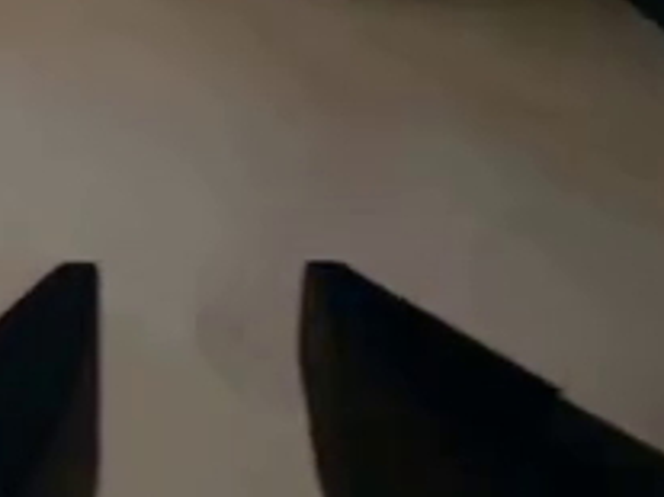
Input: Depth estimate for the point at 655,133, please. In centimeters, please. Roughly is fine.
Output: 27
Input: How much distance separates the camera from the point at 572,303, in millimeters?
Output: 272
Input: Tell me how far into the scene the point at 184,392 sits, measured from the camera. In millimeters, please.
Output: 304
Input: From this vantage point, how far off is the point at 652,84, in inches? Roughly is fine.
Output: 11
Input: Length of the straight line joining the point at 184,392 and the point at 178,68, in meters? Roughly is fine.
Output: 0.10
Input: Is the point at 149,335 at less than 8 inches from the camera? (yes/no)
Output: No.
